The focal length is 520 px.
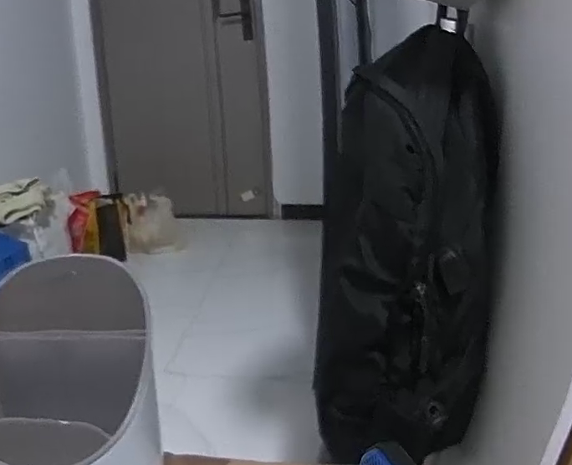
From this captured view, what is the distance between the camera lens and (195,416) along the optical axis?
3.462 feet

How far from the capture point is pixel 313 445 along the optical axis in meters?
0.976

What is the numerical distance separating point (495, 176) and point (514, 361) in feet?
0.542

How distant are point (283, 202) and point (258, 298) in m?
0.977

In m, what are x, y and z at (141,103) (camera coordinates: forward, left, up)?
(2.468, 0.695, 0.661)

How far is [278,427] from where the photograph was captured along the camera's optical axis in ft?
3.377

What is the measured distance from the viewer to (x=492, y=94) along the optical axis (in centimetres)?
45.3

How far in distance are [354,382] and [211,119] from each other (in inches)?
84.31

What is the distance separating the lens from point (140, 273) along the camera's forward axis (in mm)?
1861

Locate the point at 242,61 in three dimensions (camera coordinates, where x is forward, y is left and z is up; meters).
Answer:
(2.375, 0.172, 0.817)

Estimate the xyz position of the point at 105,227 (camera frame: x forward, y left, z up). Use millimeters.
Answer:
(1904, 690, 27)

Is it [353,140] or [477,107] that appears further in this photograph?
[353,140]

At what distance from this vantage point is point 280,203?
2.570 m

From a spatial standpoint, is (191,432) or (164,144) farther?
(164,144)

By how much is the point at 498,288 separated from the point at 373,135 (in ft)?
0.593

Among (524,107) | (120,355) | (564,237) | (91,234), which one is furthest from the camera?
(91,234)

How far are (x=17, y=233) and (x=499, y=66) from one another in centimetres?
137.3

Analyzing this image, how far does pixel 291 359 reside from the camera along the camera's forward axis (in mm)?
1298

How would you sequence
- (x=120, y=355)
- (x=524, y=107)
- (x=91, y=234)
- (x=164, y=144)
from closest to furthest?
1. (x=120, y=355)
2. (x=524, y=107)
3. (x=91, y=234)
4. (x=164, y=144)

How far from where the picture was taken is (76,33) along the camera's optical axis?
7.530ft

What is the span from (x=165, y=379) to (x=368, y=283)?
0.876m

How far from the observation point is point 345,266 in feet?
1.538

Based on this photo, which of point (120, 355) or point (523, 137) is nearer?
point (120, 355)
